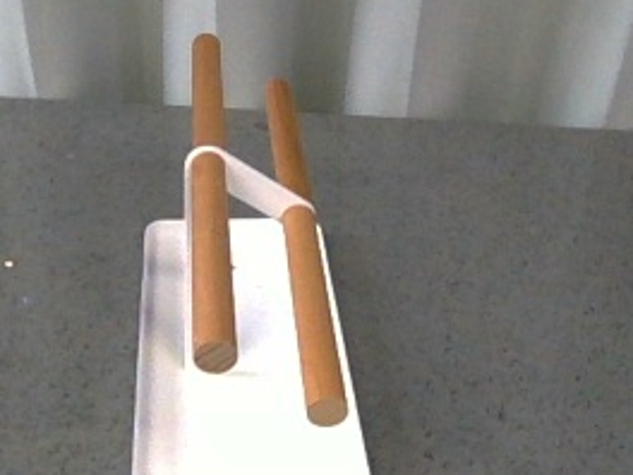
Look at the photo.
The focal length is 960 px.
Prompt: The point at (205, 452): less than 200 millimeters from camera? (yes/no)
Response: No.

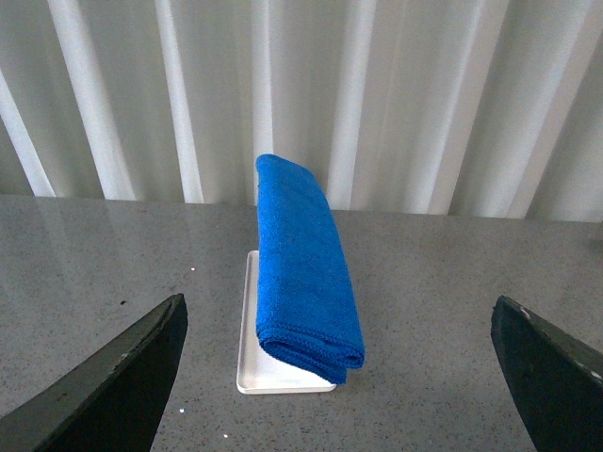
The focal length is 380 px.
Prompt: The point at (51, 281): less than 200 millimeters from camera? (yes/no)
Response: No.

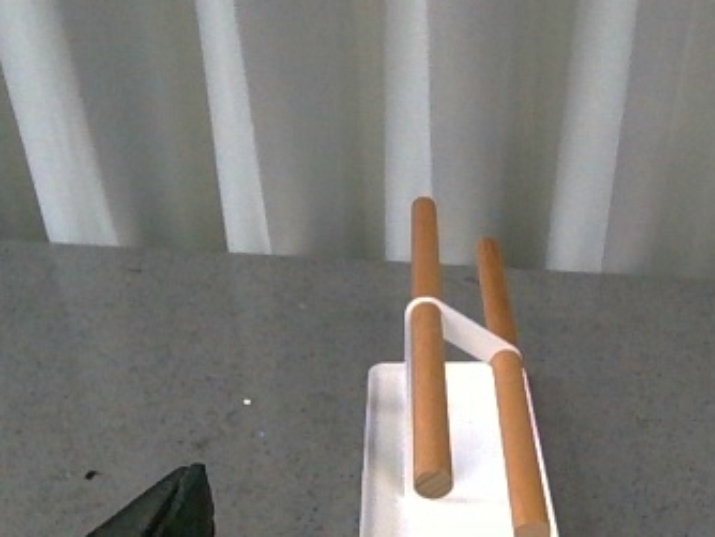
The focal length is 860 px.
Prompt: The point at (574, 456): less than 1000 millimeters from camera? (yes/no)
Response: Yes.

